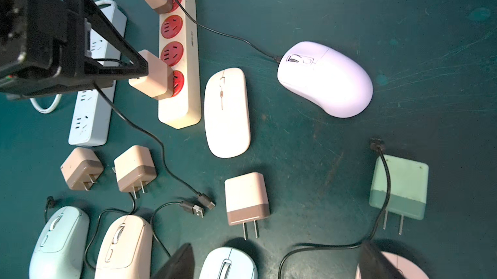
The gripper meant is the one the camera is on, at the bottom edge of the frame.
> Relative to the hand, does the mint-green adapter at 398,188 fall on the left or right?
right
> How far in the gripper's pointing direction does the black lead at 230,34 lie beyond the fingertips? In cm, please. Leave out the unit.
29.9
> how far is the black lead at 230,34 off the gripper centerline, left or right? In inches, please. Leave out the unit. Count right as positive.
-2.5
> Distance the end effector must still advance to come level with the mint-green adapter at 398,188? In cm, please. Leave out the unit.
9.4
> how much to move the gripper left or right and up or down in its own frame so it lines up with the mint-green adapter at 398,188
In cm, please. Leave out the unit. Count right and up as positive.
(11.2, -3.7)
